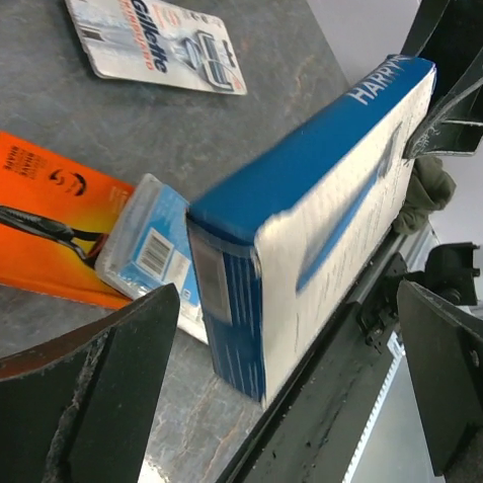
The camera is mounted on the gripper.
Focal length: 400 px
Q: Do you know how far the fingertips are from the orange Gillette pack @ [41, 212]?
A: About 21.7 cm from the orange Gillette pack @ [41, 212].
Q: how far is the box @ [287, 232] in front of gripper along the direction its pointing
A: Roughly 0.8 cm.
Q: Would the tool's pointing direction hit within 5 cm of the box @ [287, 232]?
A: yep
